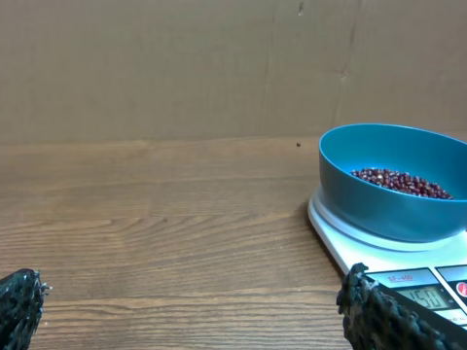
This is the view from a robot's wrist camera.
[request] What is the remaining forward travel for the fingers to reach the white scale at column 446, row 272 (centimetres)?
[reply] 15.3 centimetres.
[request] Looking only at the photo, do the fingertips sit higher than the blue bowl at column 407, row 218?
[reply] No.
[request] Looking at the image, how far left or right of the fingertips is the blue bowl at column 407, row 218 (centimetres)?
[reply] Right: 18.5 centimetres.
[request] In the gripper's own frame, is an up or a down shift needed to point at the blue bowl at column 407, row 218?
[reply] Down.
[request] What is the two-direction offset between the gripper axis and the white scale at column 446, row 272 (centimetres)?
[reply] Right: 23.5 centimetres, down: 13.8 centimetres.
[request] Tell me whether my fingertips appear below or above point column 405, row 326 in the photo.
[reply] Above.
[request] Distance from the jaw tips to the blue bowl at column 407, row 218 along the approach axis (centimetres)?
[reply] 15.9 centimetres.
